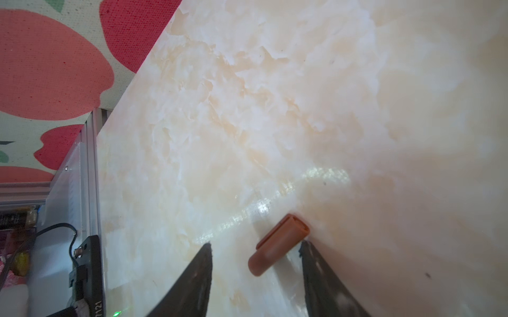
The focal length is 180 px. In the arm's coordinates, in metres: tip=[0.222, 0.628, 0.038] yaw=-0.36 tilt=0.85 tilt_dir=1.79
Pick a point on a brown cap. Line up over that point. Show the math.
Brown cap: at (290, 231)
Spot straight below the gripper: (264, 246)
Error right in the picture ≈ 0.017 m
Error up in the picture ≈ 0.010 m
Picture right, in the arm's axes = (cos(yaw), sin(yaw)) = (cos(-0.36), sin(-0.36)) = (0.936, -0.352)
Picture up, in the arm's axes = (-sin(yaw), cos(yaw)) = (0.352, 0.936)
Move = error right * picture right + error up * picture up = 0.017 * (0.936, -0.352) + 0.010 * (0.352, 0.936) = (0.019, 0.003) m
New position = tip + move = (0.222, 0.628) + (0.019, 0.003) = (0.241, 0.631) m
Length of the move = sqrt(0.019^2 + 0.003^2) = 0.019 m
Lined up already (within 0.02 m)? 0.019 < 0.02, so yes
